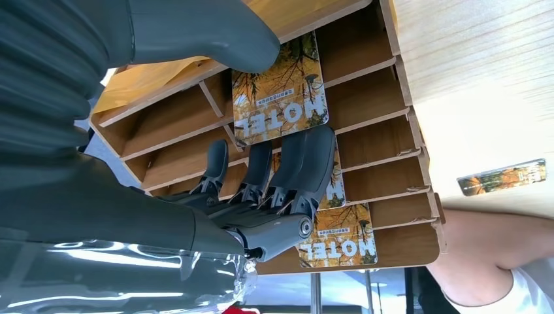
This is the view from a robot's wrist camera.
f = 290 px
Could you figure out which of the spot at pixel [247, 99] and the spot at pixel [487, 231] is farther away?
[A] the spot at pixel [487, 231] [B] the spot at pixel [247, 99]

[A] the spot at pixel [487, 231]

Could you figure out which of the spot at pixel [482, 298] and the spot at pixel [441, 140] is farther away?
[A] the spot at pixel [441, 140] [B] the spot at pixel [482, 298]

[B] the spot at pixel [482, 298]

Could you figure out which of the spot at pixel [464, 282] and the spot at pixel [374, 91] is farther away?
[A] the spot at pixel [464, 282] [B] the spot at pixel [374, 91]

[A] the spot at pixel [464, 282]

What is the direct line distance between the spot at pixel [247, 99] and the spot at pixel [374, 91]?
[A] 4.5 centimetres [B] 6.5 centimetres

[B] 6.5 centimetres

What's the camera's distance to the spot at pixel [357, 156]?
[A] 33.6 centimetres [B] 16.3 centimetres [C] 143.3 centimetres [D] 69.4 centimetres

[B] 16.3 centimetres

